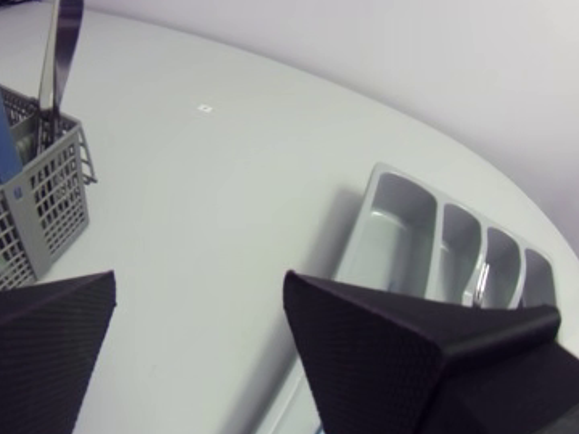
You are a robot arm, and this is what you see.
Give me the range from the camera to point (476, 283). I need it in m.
Looks like 0.35 m.

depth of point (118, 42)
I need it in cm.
61 cm.

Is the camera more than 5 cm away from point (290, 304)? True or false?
true

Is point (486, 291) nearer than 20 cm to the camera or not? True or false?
false

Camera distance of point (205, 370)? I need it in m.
The camera is 0.26 m from point (205, 370).

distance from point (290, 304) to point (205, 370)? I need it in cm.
Straight line: 18 cm.

